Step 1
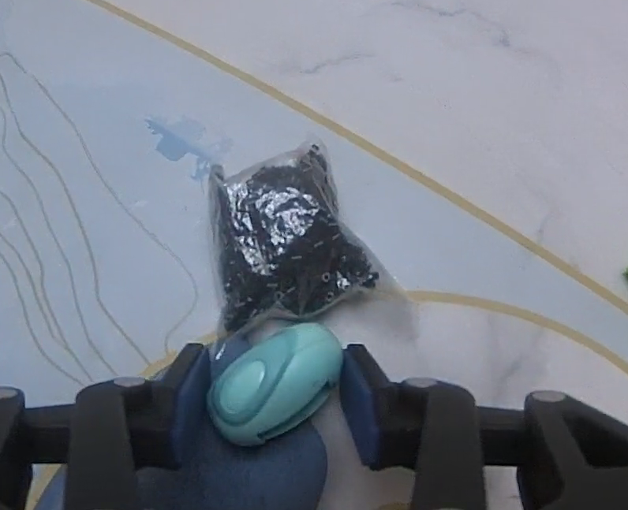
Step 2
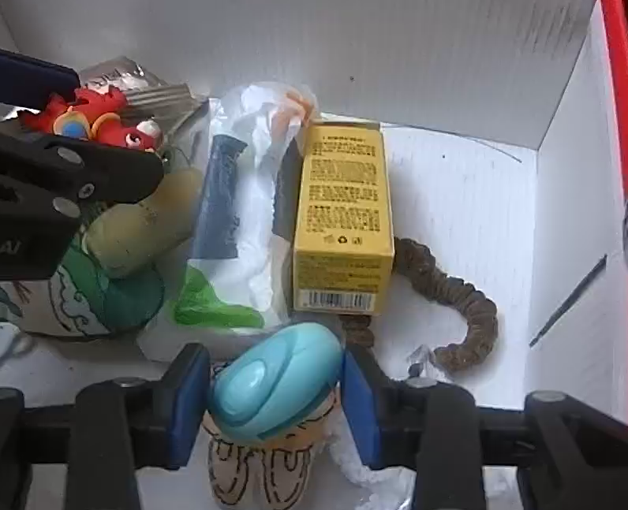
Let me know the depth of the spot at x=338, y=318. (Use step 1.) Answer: 18.6 centimetres
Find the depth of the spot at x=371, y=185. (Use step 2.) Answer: 20.4 centimetres
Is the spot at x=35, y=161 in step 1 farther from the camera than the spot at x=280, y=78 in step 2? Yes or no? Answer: No
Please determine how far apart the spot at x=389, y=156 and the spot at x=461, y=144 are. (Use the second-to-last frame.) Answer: 3.0 centimetres
